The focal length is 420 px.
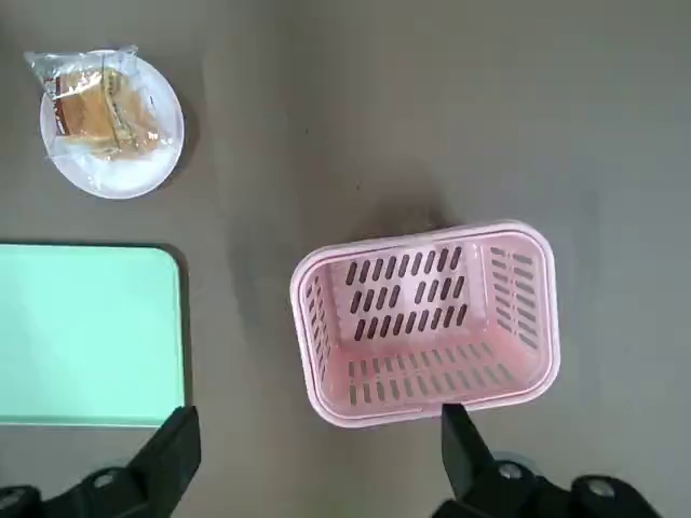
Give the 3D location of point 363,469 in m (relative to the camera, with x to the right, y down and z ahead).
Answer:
(0.025, 0.318, 0.632)

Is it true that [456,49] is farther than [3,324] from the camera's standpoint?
No

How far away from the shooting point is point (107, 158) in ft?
1.813

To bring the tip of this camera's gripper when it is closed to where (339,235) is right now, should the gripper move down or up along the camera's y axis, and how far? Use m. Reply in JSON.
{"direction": "up", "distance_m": 0.089}

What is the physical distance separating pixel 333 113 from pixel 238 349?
35.3 centimetres

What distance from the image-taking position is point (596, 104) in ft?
1.793

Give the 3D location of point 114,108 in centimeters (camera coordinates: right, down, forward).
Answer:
(-25.5, -16.8, 45.7)

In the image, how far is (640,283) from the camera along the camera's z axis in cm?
58.6

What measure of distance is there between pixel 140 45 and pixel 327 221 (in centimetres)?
33.0

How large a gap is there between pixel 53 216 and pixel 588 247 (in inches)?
29.18

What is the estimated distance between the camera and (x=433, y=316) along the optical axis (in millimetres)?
595

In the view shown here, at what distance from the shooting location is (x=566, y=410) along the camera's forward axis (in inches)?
24.31

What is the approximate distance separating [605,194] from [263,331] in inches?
20.03

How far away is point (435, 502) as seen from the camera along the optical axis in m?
0.640

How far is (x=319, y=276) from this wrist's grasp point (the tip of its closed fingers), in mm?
400

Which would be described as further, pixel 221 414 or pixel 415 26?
pixel 221 414

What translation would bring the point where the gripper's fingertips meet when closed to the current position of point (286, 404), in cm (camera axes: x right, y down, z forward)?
(-8.0, 15.6, 45.9)

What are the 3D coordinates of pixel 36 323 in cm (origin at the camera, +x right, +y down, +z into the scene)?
(-44.1, 8.8, 58.8)

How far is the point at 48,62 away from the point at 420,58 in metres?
0.483

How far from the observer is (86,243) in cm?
57.5

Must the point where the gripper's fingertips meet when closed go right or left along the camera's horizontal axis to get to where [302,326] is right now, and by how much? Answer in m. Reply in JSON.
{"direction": "left", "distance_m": 0.038}

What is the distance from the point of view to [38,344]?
0.593m

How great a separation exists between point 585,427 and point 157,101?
2.504ft

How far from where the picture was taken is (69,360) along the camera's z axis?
59.7 cm
